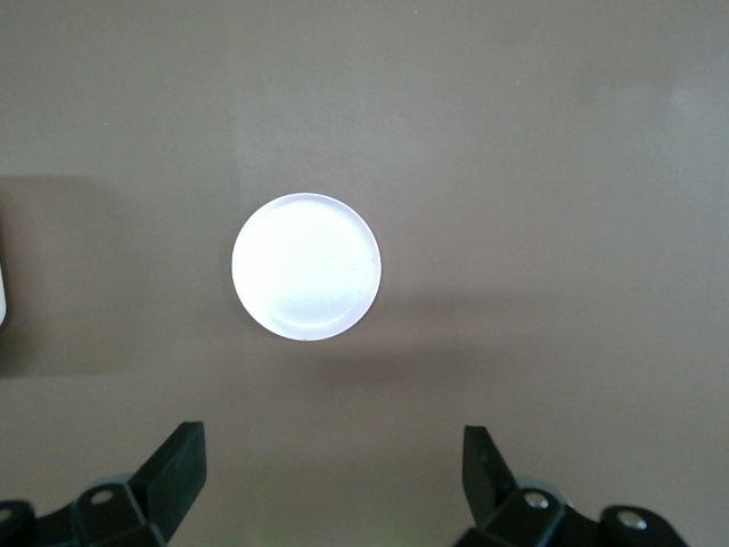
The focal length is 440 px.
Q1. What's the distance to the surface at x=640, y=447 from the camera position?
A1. around 61.3 cm

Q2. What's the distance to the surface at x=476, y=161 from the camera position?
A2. around 55.2 cm

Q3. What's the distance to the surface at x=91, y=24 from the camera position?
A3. around 52.1 cm

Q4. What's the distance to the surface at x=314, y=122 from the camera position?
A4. around 54.2 cm

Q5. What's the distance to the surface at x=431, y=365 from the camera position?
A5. around 59.0 cm

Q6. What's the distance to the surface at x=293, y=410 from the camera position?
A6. around 59.7 cm

